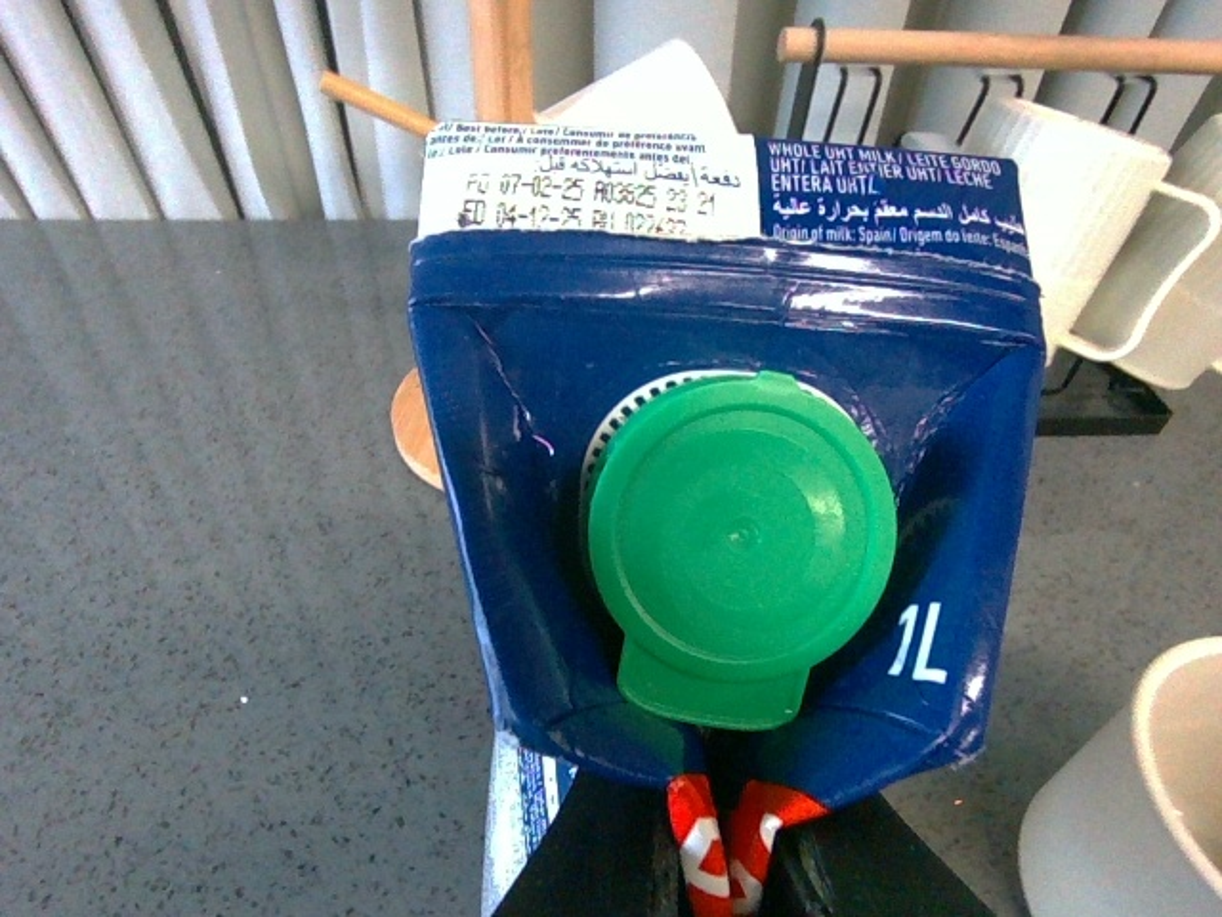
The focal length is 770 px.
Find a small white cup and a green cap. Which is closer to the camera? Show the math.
Small white cup: pixel (1121, 831), depth ≈ 18.8 cm
Green cap: pixel (739, 530), depth ≈ 7.0 cm
Depths: 7.0 < 18.8
Closer to the camera: green cap
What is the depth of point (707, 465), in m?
0.07
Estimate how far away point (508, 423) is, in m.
0.07
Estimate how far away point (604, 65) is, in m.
0.51
